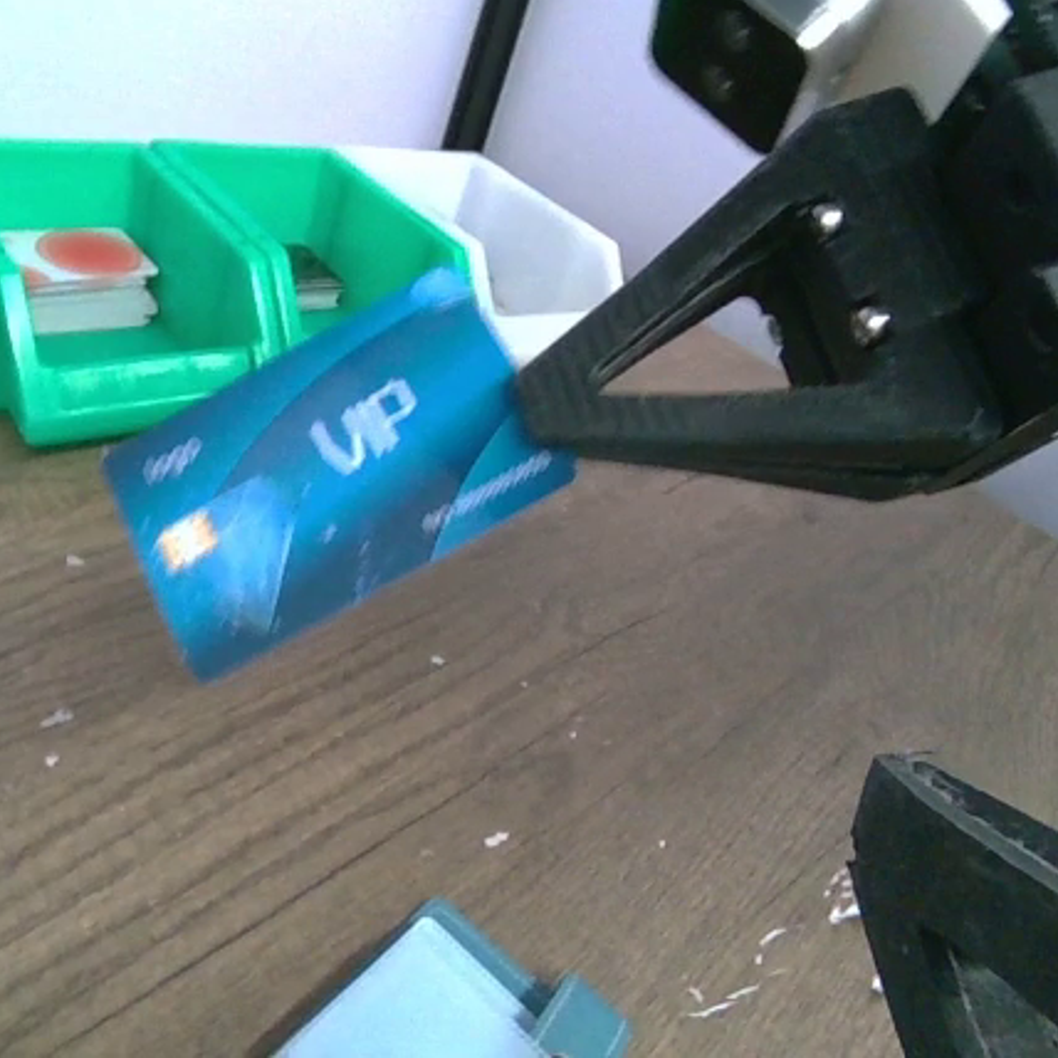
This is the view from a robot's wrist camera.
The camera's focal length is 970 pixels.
### I'd like the distance from the camera to the card @ (367, 453). (in millimetres)
188 millimeters

### how long is the card @ (367, 453)
(in millimetres)
82 millimeters

### Edge to edge, how wide is the card @ (367, 453), in millimetres?
51 millimeters

